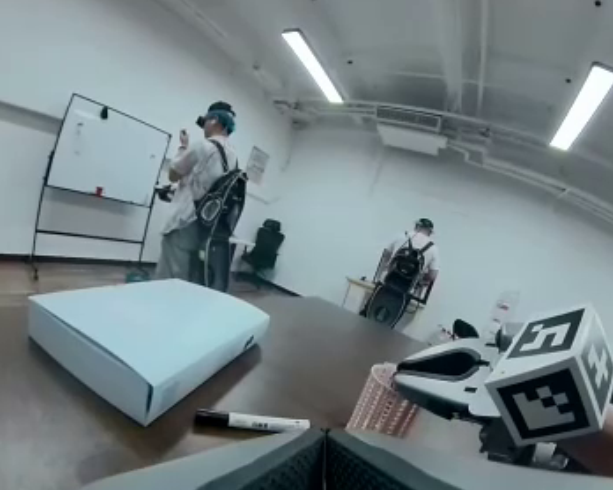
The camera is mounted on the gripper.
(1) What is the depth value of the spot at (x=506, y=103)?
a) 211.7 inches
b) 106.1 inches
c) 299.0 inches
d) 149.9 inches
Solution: b
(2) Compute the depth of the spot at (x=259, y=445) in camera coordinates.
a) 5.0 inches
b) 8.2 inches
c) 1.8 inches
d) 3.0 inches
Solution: d
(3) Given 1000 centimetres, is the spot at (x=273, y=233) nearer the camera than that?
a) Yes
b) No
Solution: a
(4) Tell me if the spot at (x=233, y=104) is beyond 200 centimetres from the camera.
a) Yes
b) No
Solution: a
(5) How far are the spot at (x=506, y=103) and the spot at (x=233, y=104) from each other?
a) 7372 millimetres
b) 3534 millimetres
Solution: b
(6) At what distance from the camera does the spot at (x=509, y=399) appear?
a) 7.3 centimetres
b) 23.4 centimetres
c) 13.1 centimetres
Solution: c
